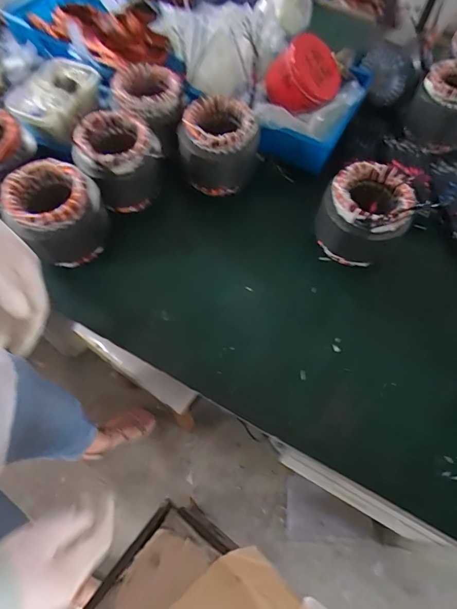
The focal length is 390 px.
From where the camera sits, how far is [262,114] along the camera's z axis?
0.76 meters

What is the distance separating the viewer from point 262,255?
0.76 m

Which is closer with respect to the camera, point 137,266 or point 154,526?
point 154,526

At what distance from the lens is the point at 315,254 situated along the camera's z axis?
750 mm

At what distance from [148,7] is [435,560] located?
1.77 metres

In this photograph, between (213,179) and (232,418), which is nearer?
(213,179)

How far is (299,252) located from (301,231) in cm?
4.4

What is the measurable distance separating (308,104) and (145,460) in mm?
1147

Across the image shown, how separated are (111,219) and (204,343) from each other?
1.035ft

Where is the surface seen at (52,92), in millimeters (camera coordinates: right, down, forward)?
(-355, -428, 778)

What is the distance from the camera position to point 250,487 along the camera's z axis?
4.083 feet

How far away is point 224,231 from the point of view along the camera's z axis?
0.79m

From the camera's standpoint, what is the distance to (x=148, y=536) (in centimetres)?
45.2

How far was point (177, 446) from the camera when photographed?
129.4cm

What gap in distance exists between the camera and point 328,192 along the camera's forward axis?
655mm

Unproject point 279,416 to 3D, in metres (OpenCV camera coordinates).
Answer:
(0.079, 0.175, 0.604)

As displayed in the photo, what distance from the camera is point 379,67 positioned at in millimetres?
946

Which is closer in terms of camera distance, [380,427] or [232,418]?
[380,427]

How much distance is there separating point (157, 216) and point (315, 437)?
1.693ft

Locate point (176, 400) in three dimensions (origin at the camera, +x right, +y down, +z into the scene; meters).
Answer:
(-0.119, 0.222, 0.885)

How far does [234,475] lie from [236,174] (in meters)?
0.95

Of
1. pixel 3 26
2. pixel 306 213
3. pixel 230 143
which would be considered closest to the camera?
pixel 230 143

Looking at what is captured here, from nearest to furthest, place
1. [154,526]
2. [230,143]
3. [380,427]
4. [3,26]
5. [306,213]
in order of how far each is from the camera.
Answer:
[154,526], [380,427], [230,143], [306,213], [3,26]
